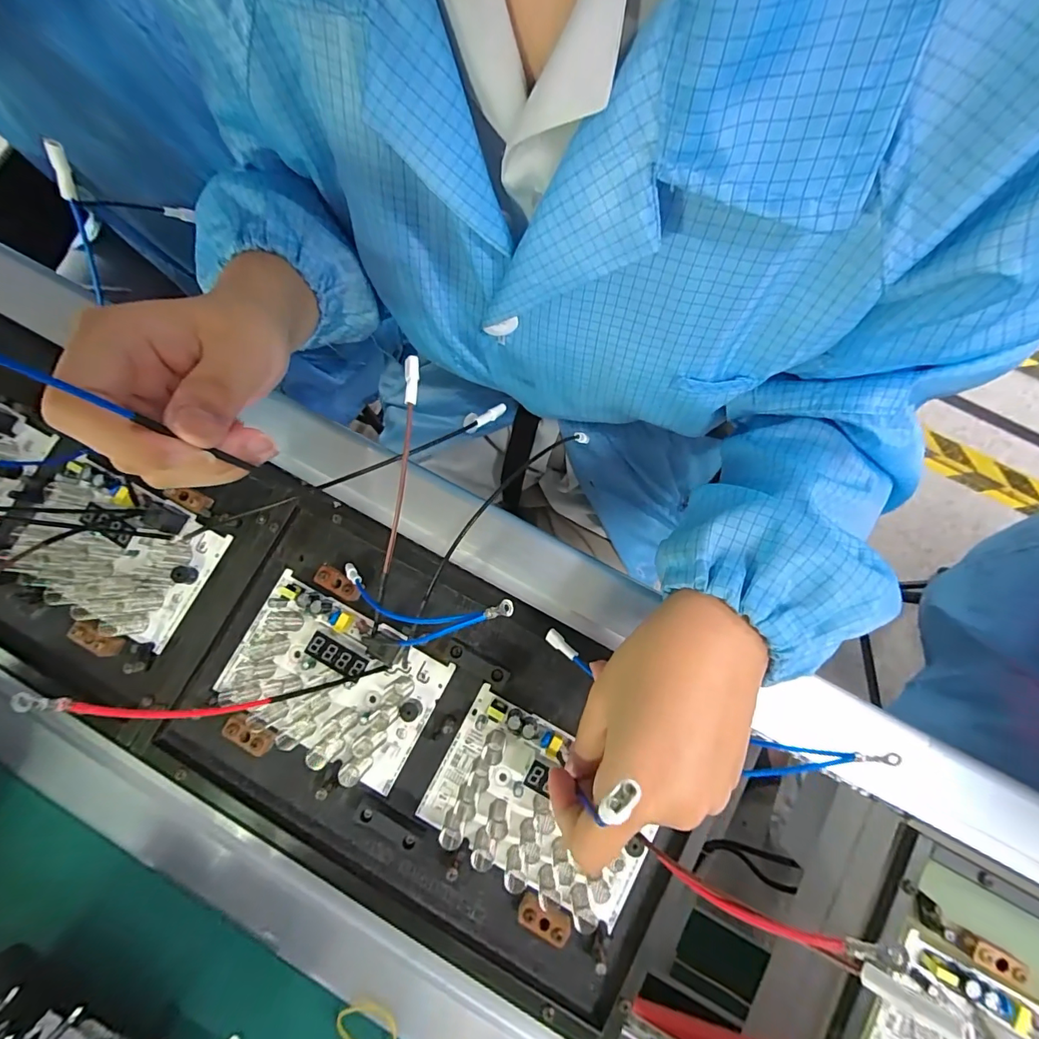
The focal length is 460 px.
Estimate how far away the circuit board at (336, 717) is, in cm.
30.0
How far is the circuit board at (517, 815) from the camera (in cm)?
28.3
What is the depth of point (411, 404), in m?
0.228
